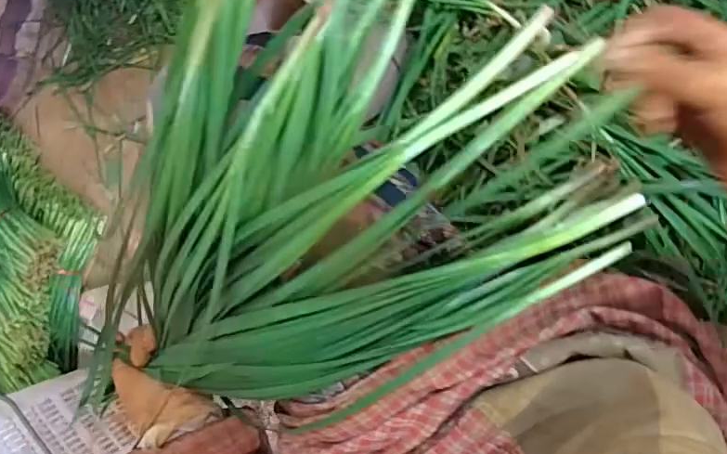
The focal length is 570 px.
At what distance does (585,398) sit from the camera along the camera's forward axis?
12.13 inches

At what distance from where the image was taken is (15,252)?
72.4 centimetres

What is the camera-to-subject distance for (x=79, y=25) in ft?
2.617

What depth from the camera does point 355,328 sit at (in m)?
0.318

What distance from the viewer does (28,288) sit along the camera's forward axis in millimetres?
759

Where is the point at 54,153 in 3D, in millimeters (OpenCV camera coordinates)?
(-529, -137, 874)

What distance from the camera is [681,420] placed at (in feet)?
0.865

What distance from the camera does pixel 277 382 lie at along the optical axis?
332 millimetres

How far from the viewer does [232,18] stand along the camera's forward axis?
23.7 centimetres

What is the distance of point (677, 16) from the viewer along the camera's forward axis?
238 millimetres
